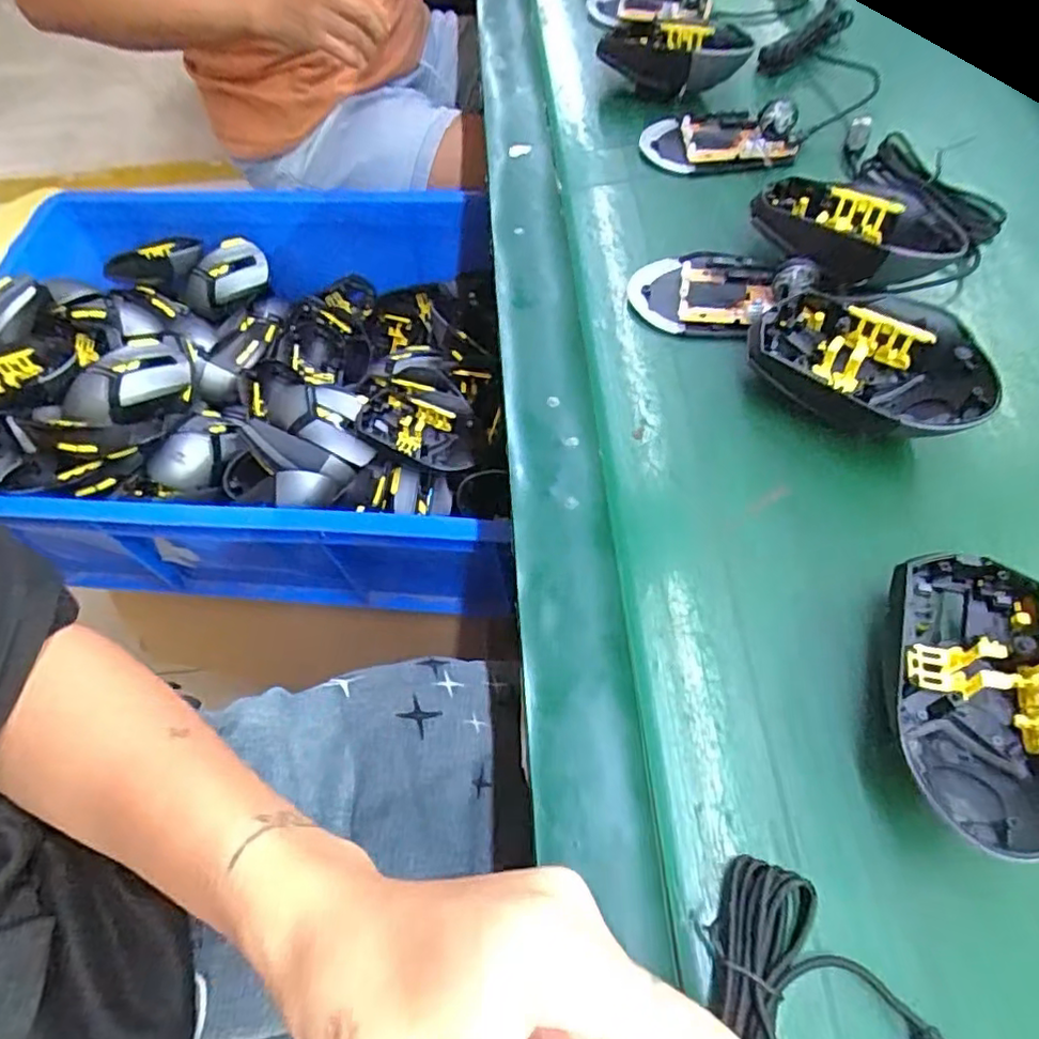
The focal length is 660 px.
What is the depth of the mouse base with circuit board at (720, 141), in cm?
47.7
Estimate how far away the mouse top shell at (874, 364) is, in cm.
35.0
